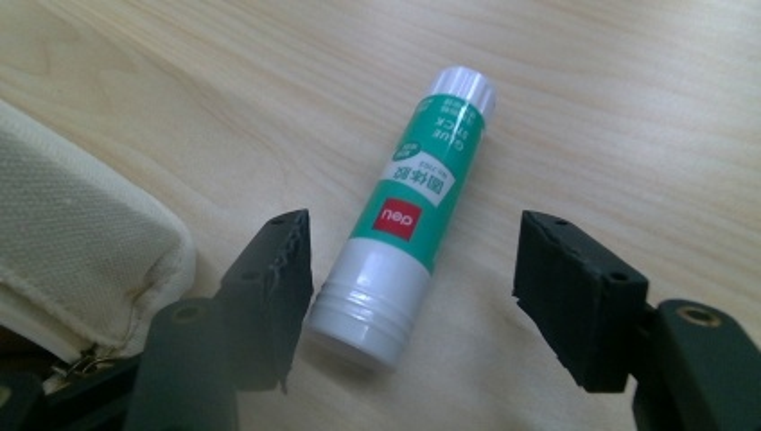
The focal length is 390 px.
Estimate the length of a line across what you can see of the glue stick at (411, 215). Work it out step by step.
Real size ≈ 2.2 cm
Endpoints: (370, 199), (445, 229)
Apparent size = sqrt((445 - 370)^2 + (229 - 199)^2) = 81 px
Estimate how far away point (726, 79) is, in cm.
16.3
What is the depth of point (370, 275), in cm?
9.4
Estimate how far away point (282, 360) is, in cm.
7.2
